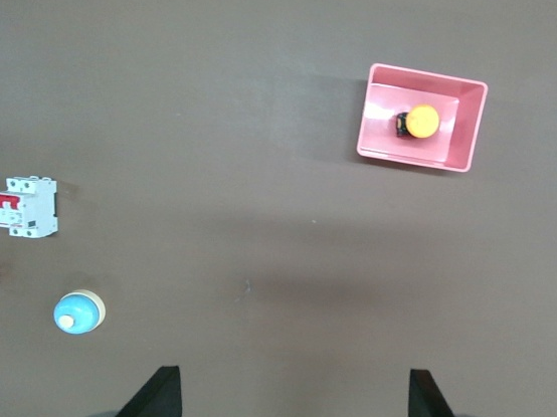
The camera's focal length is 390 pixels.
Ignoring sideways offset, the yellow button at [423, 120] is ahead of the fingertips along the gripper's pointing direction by 31.7 cm.
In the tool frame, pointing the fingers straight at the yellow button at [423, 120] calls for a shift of 13.2 cm right and 16.4 cm up.
